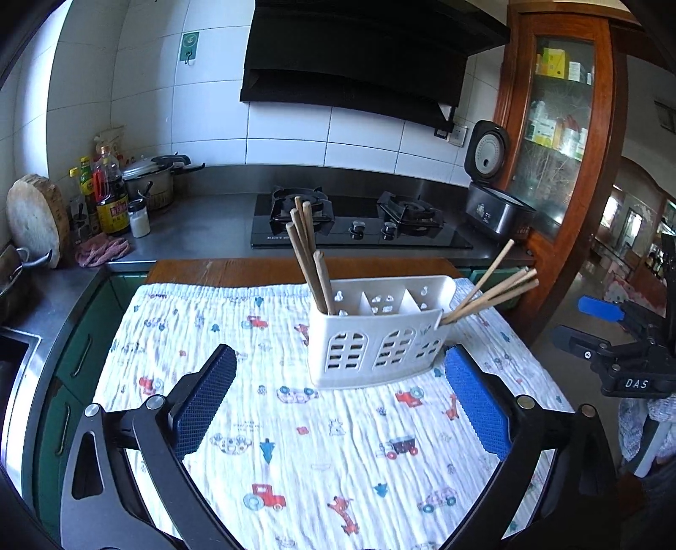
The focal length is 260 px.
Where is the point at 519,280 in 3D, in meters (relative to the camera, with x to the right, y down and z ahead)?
(0.216, 0.008, 0.262)

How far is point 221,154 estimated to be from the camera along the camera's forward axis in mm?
892

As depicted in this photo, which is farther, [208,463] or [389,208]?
[389,208]

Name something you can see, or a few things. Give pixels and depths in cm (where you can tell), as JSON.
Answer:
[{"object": "printed cloth", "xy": [296, 444], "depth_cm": 25.7}, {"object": "round board", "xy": [36, 220]}, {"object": "gas hob", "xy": [359, 220]}, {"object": "pot", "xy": [152, 178]}, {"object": "open rice cooker", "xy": [494, 199], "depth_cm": 88.0}, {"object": "white three-compartment utensil holder", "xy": [376, 339], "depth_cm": 28.5}]

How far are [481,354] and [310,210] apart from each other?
40.4 cm

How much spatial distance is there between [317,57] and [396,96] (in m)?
0.360

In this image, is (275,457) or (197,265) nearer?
(275,457)

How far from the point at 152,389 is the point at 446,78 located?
52.07 inches

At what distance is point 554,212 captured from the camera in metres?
0.860

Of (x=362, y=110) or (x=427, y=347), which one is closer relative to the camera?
(x=427, y=347)

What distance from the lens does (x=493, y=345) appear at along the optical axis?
437 millimetres

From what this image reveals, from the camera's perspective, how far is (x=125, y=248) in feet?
1.736

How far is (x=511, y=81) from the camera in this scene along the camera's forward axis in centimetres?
83.0

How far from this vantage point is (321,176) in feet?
3.374

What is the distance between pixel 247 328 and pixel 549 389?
0.567m

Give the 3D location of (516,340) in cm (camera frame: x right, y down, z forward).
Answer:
(37.5, 14.3, 45.2)

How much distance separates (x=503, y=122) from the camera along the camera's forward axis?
97.2 centimetres

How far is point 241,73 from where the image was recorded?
2.357 feet
